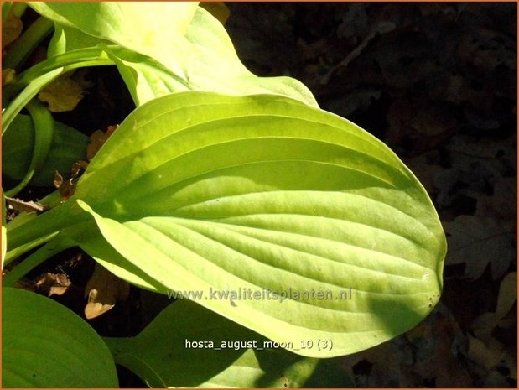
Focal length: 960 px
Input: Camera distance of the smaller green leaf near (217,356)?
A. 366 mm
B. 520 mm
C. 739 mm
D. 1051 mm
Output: B
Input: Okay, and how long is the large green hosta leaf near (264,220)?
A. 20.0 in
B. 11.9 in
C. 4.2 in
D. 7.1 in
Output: D
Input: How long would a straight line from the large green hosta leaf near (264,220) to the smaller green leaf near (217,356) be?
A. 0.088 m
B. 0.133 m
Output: A
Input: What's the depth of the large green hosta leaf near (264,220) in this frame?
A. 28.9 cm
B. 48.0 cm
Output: B
